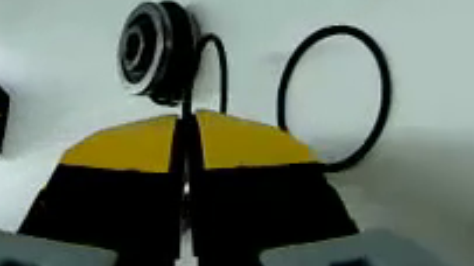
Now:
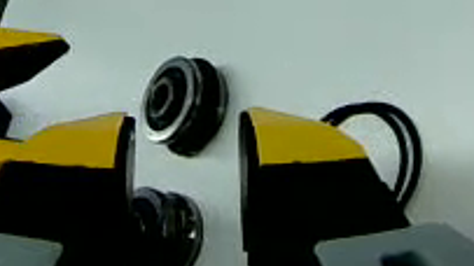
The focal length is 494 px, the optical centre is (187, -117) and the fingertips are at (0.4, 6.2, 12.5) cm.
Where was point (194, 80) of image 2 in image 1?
[163, 25]
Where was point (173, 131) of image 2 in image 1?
[150, 81]
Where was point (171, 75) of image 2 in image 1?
[140, 23]
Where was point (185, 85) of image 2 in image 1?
[155, 31]
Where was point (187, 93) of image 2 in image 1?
[157, 39]
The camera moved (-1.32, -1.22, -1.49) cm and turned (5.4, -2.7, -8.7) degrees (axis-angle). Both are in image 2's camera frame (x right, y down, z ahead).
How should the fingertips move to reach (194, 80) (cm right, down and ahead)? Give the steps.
Same point in image 1: (163, 25)
Lens distortion: too large to triangulate
Estimated depth ≈ 19.6 cm
Right of the camera ≈ 0.3 cm
Down from the camera ≈ 8.3 cm
Offset = (right, down, depth) - fingertips = (0.3, 8.3, 19.6) - (0.4, 6.2, 12.5) = (-0.1, 2.1, 7.1) cm
Would closing now pinch that exact spot? no
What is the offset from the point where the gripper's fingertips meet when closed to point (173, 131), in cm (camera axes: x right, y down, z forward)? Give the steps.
Same point in image 1: (150, 81)
Lens distortion: too large to triangulate
Estimated depth ≈ 18.6 cm
Right of the camera ≈ -0.6 cm
Down from the camera ≈ 10.3 cm
Offset = (right, down, depth) - fingertips = (-0.6, 10.3, 18.6) - (0.4, 6.2, 12.5) = (-1.0, 4.1, 6.1) cm
Would closing now pinch that exact spot? no
